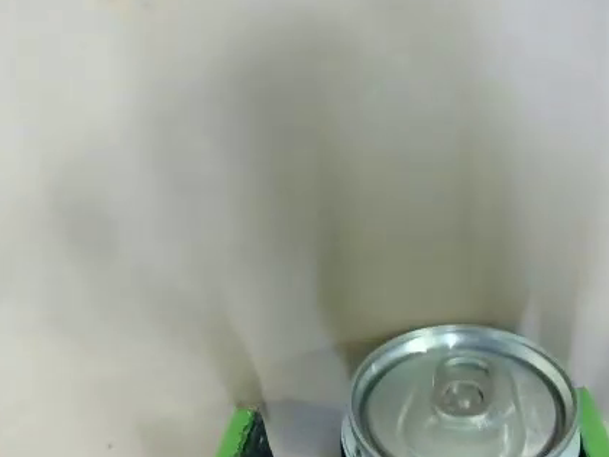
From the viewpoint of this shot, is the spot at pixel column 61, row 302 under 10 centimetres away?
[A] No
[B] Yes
A
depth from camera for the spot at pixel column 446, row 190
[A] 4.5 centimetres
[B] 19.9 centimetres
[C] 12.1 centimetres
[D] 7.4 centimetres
C
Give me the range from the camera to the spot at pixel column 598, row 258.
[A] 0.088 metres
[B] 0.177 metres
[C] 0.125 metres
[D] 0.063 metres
C
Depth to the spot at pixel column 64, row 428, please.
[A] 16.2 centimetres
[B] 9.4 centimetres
A
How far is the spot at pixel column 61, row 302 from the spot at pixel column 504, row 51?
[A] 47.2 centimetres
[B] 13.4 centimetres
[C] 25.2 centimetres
B
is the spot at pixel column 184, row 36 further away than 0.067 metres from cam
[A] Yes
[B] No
A
